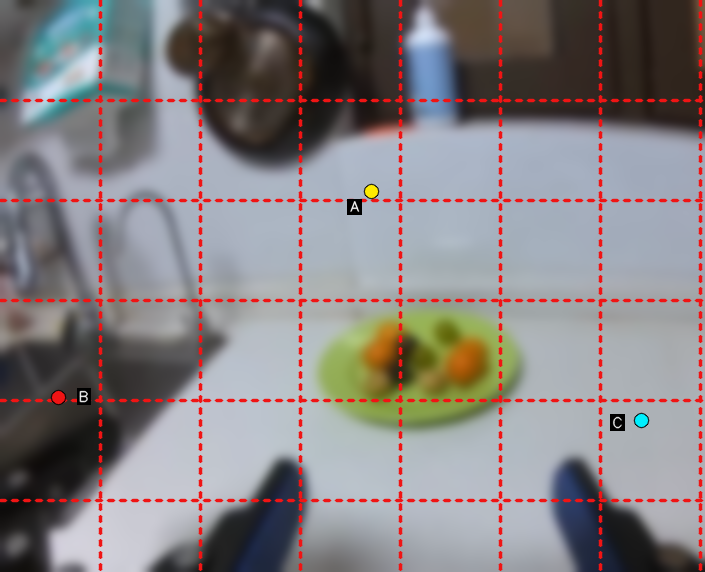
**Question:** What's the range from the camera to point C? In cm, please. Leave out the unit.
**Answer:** 34.1

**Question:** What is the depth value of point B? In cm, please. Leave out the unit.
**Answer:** 61.8

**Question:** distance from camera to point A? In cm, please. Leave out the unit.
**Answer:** 57.7

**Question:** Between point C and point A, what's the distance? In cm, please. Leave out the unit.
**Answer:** 41.7

